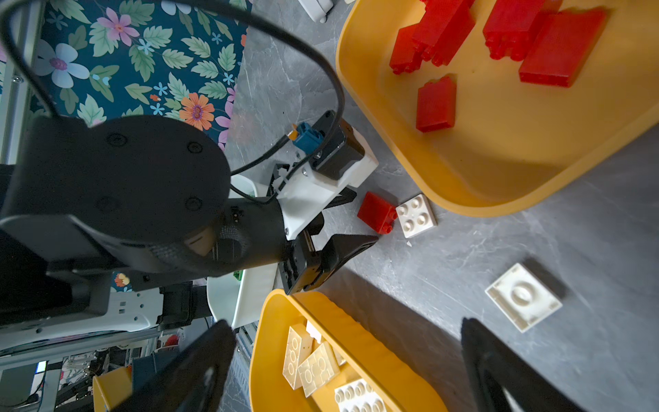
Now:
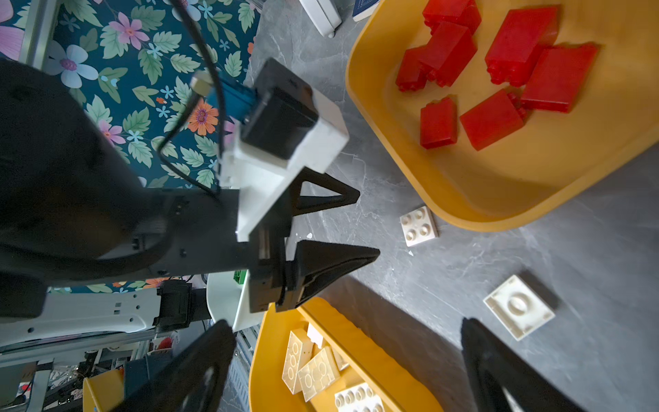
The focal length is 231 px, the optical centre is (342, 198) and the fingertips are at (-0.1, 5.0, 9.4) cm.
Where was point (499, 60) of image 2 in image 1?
[499, 32]
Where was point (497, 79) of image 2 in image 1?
[497, 53]
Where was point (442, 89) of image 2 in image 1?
[439, 69]
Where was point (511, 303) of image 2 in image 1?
[515, 292]
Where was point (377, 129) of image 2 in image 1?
[371, 116]
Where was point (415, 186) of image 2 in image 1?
[410, 172]
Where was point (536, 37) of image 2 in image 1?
[539, 4]
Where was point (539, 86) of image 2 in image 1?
[542, 58]
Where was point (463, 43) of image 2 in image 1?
[460, 15]
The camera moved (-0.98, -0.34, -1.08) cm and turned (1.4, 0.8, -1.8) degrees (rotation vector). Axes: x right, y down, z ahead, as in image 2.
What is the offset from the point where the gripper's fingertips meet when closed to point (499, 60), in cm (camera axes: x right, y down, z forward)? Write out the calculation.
Match in image 1: (499, 32)
Lens distortion: small
Without the rotation = (499, 32) rotated by (-1.4, -0.8, 1.8) degrees = (497, 47)
Disparity in y = 47 - 60 = -13 px
Pixels from centre = 47 - 198 = -151 px
Depth = (focal length * move down - pixels from centre * move ahead) / disparity = (231 * (-0.34) - (-151) * (-1.08)) / (-13) = (-78.54 - 163.08) / (-13) = -241.62 / (-13) = 18.6 cm
Right of the camera ≈ 12.6 cm
Down from the camera ≈ -10.4 cm
Offset = (right, down, depth) - fingertips = (12.6, -10.4, 18.6) - (-0.1, 5.0, 9.4) = (12.7, -15.4, 9.2) cm
Is that point where the fingertips would close? no
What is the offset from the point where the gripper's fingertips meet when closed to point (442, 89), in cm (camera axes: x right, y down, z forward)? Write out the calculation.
Match in image 1: (439, 69)
Lens distortion: small
Without the rotation = (439, 69) rotated by (-1.4, -0.8, 1.8) degrees = (438, 80)
Disparity in y = 80 - 89 = -9 px, too small to triangulate
Estimated depth ≈ 25.2 cm
Right of the camera ≈ 10.9 cm
Down from the camera ≈ -11.1 cm
Offset = (right, down, depth) - fingertips = (10.9, -11.1, 25.2) - (-0.1, 5.0, 9.4) = (11.0, -16.1, 15.8) cm
Is that point where the fingertips would close? no
